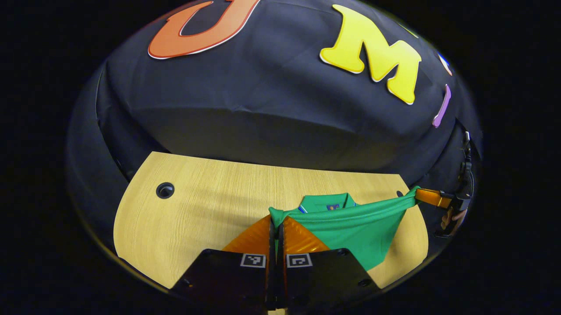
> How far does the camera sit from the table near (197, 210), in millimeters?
232 mm, roughly.
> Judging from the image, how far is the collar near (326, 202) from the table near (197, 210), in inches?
Best guess: 11.5 in.
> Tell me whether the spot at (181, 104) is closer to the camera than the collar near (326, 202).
yes
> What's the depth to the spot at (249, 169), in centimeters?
Roughly 35.2 cm.
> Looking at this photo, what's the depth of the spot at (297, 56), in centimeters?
I'd say 18.1 cm.
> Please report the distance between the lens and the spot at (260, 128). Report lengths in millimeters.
It's about 287 mm away.
